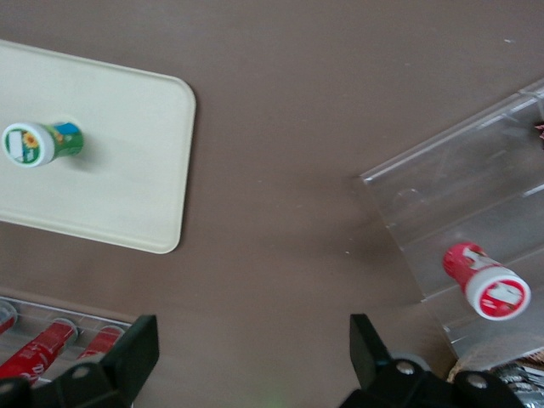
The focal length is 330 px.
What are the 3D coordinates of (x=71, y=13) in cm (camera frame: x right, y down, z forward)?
(-26.9, -25.2, 42.7)

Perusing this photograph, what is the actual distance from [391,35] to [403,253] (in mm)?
311

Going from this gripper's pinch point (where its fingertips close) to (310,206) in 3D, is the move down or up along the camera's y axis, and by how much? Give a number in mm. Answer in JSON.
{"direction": "up", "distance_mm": 50}

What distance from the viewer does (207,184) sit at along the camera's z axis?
1.612 ft

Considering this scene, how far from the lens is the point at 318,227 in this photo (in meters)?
0.503

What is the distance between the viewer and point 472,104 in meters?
0.435

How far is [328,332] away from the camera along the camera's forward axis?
0.564 m

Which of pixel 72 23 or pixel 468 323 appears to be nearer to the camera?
pixel 72 23

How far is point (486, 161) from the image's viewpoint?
0.456m

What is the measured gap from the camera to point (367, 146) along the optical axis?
18.15 inches

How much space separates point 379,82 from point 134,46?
0.331 metres

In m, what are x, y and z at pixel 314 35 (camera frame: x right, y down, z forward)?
(0.049, -0.219, 0.420)

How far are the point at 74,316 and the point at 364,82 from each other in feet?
2.020

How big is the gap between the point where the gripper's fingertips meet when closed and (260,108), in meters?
0.352

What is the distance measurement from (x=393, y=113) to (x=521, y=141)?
180mm

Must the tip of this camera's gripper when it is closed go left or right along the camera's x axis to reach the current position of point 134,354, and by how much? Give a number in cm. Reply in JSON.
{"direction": "left", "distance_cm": 4.1}

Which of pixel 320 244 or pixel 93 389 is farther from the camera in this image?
pixel 320 244

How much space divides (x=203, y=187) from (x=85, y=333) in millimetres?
358

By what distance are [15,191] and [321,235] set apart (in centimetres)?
48.5

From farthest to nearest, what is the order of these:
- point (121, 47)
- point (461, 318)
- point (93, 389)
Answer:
point (461, 318), point (121, 47), point (93, 389)

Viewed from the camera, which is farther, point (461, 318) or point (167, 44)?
point (461, 318)

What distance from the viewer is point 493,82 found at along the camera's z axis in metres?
0.426

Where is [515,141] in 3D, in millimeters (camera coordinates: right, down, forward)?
(329, -87, 446)

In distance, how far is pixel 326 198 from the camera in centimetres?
48.8

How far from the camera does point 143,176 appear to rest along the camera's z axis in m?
0.490

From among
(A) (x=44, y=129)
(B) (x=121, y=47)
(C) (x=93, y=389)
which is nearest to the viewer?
(C) (x=93, y=389)

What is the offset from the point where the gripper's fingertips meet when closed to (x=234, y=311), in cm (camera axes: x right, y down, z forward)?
(-6.2, 13.0, 40.6)
